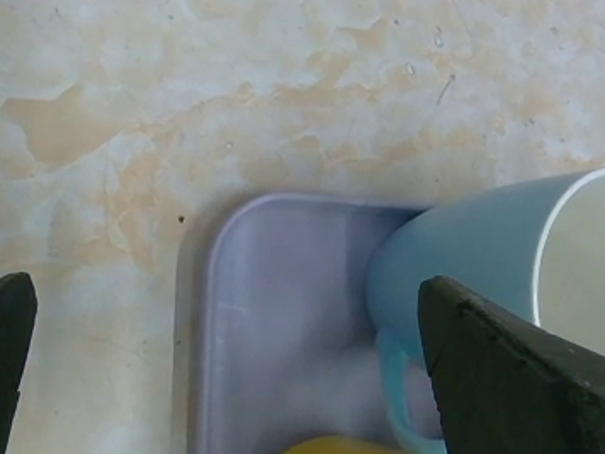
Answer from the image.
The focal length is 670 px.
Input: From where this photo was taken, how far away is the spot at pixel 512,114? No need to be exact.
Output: 35 cm
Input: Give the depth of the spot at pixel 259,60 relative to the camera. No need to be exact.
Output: 28 cm
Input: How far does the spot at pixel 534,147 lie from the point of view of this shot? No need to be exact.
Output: 35 cm
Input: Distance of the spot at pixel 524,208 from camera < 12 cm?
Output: No
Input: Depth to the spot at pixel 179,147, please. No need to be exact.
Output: 26 cm
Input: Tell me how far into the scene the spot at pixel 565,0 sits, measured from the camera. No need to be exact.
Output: 37 cm
